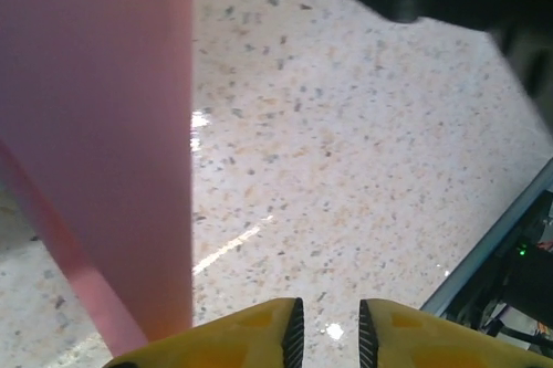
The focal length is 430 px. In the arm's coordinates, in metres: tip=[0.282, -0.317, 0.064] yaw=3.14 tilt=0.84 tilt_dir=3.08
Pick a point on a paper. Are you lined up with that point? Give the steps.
Paper: pixel (94, 117)
Spot straight below the gripper: (197, 220)
Error right in the picture ≈ -0.019 m
Error up in the picture ≈ 0.038 m
Picture right, in the arm's axes = (cos(yaw), sin(yaw)) = (cos(3.14), sin(3.14)) = (-1.000, 0.002)
Picture up, in the arm's axes = (-sin(yaw), cos(yaw)) = (-0.002, -1.000)
Move = error right * picture right + error up * picture up = -0.019 * (-1.000, 0.002) + 0.038 * (-0.002, -1.000) = (0.019, -0.038) m
New position = tip + move = (0.282, -0.317) + (0.019, -0.038) = (0.301, -0.355) m
Distance to move = sqrt(0.019^2 + (-0.038)^2) = 0.042 m
Lined up (within 0.02 m)? 0.042 >= 0.02, so no
